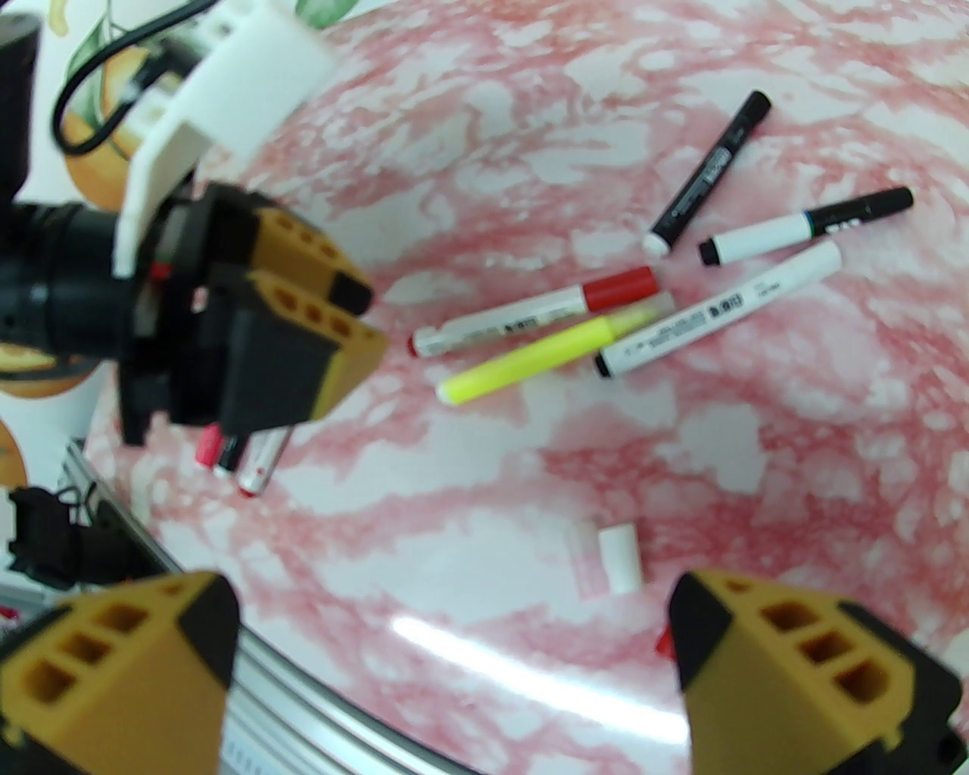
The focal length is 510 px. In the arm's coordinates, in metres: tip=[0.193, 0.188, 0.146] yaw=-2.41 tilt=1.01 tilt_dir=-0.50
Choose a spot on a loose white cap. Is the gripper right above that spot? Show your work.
Loose white cap: pixel (620, 559)
Spot straight below the gripper: (611, 593)
Error right in the picture ≈ 0.008 m
Error up in the picture ≈ 0.015 m
Picture right, in the arm's axes = (cos(yaw), sin(yaw)) = (cos(-2.41), sin(-2.41)) = (-0.744, -0.668)
Picture up, in the arm's axes = (-sin(yaw), cos(yaw)) = (0.668, -0.744)
Move = error right · picture right + error up · picture up = 0.008 · (-0.744, -0.668) + 0.015 · (0.668, -0.744) = (0.004, -0.017) m
Goal = tip + move = (0.193, 0.188) + (0.004, -0.017) = (0.197, 0.171) m
Distance to move = √(0.004² + (-0.017)²) = 0.017 m
Lined up (within 0.02 m)? 0.017 < 0.02, so yes
